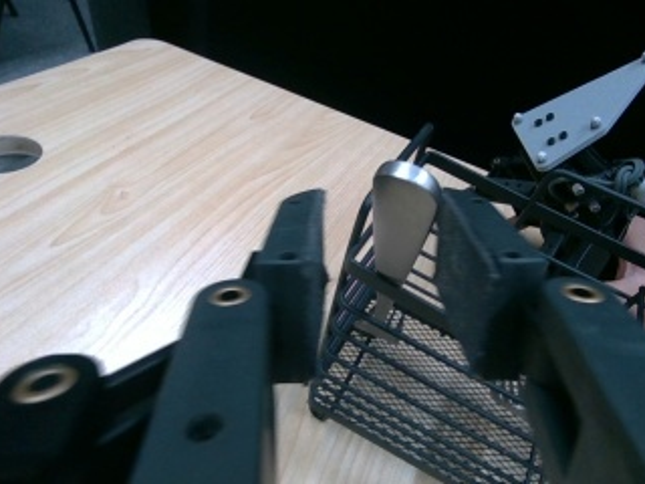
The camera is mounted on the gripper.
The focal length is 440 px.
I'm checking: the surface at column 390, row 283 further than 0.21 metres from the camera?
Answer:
No.
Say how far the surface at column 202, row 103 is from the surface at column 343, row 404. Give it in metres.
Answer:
~0.329 metres
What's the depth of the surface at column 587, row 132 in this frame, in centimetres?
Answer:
Its depth is about 23.2 centimetres.
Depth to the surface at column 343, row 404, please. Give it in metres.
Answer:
Depth: 0.238 metres.
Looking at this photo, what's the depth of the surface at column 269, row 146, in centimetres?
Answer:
The depth is 40.7 centimetres.
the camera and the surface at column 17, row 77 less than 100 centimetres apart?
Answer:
No.
